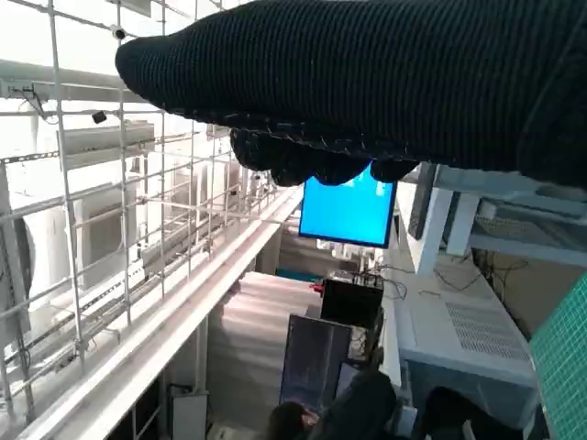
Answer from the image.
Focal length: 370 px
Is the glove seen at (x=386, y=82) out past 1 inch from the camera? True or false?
True

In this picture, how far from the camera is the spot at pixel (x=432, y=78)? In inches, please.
Roughly 2.2 inches

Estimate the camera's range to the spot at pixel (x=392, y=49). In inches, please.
Roughly 2.2 inches

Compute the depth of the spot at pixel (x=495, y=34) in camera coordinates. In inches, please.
Roughly 2.0 inches

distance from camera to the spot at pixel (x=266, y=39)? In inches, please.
Roughly 2.4 inches

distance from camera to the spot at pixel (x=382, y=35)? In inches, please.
Roughly 2.2 inches

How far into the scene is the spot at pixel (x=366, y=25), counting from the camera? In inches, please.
Roughly 2.3 inches

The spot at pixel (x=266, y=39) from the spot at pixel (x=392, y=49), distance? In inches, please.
Roughly 0.8 inches

